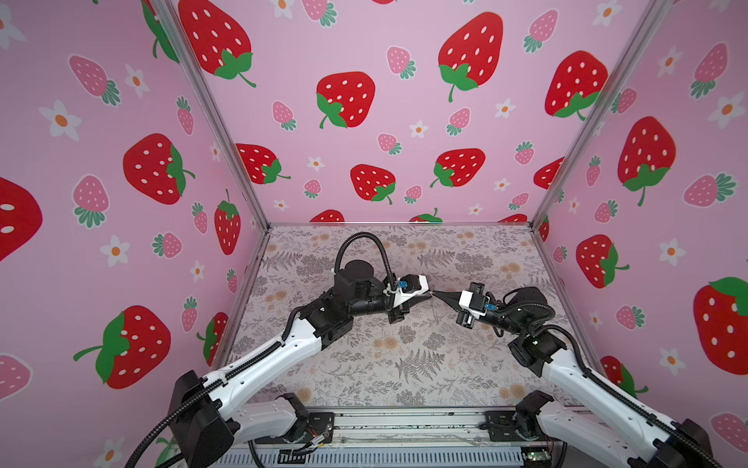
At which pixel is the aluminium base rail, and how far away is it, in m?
(436, 437), 0.746 m
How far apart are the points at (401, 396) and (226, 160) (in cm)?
96.1
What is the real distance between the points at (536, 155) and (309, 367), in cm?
106.0
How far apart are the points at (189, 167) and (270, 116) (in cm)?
29.5
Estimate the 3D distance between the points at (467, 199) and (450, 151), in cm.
23.8
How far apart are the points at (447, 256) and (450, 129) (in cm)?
46.7
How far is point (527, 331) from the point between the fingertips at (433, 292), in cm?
20.6
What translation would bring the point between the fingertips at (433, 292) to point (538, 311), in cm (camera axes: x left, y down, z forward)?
-17.8, 1.8, -12.2
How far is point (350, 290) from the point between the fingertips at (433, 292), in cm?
21.9
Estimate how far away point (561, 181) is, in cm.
107.6
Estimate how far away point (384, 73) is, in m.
0.829
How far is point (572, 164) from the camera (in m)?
1.016
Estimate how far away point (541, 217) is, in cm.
123.4
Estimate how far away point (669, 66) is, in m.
0.683
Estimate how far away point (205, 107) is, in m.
0.854
